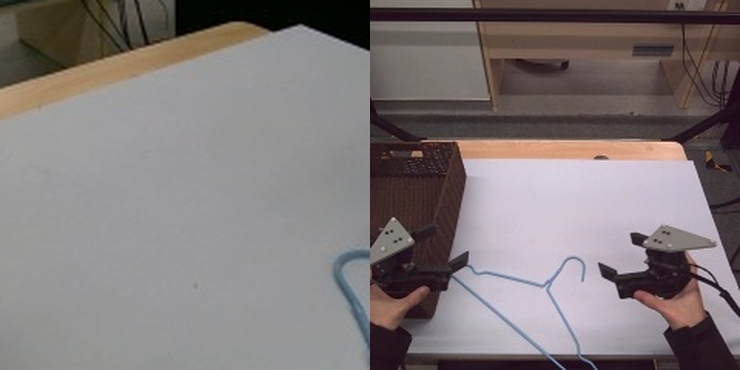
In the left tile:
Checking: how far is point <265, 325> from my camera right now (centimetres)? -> 30.5 cm
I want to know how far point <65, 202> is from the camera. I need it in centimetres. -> 38.0 cm
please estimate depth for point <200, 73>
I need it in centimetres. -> 57.6 cm
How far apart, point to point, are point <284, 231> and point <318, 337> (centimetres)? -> 9.1 cm
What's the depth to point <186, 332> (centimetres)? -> 29.5 cm
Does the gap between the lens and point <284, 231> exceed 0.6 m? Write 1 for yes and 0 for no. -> 0
